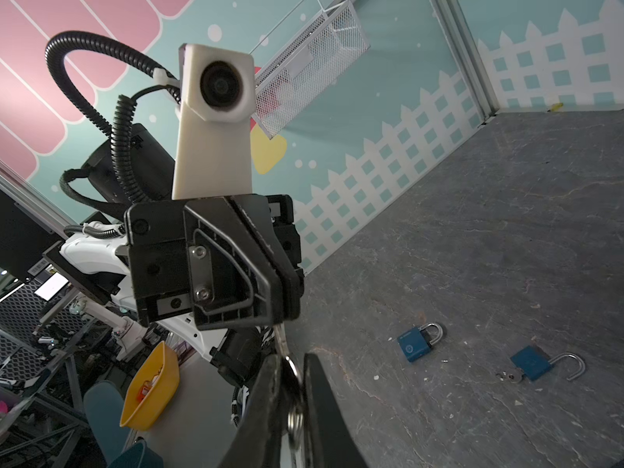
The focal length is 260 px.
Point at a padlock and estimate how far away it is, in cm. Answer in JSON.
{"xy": [412, 342], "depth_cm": 37.8}
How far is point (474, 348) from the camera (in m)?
0.334
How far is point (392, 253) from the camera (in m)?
0.552
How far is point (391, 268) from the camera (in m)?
0.526
